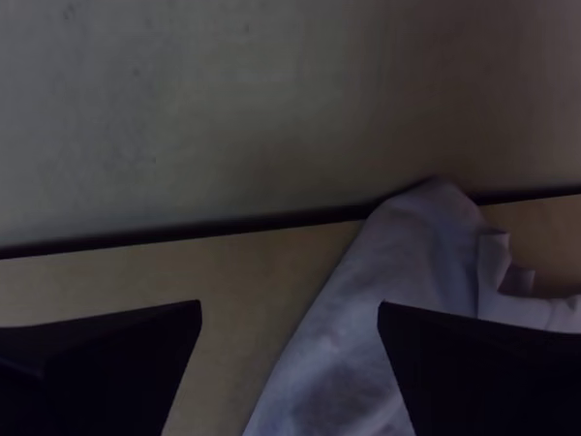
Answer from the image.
[request] Check whether the point at column 310, row 294 lies at a greater depth than the point at column 346, row 197.
[reply] No.
[request] Camera distance of the point at column 111, row 30 (mm)?
[reply] Around 92 mm.
[request] Given the point at column 402, row 30 and the point at column 421, row 162, return the one farther from the camera.
[reply] The point at column 421, row 162.
[request] Camera distance of the point at column 114, row 164 (mm)?
[reply] Around 152 mm.
[request] In this photo, does the point at column 310, row 16 lie less than 47 mm from the point the shot was taken from?
[reply] No.
[request] How far do you reckon the point at column 421, row 162 is from the point at column 346, row 197 (mm)?
[reply] Around 54 mm.
